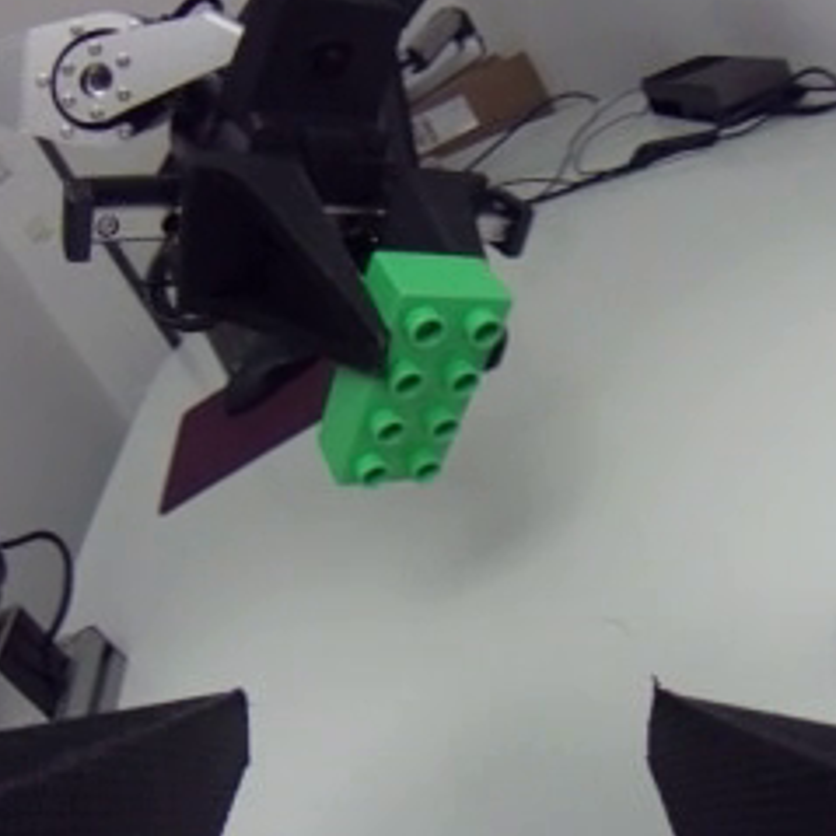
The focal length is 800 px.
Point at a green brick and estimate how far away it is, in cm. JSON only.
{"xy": [414, 372], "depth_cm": 19.0}
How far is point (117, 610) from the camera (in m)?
0.599
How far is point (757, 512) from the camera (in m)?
0.362
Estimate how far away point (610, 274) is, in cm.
65.3
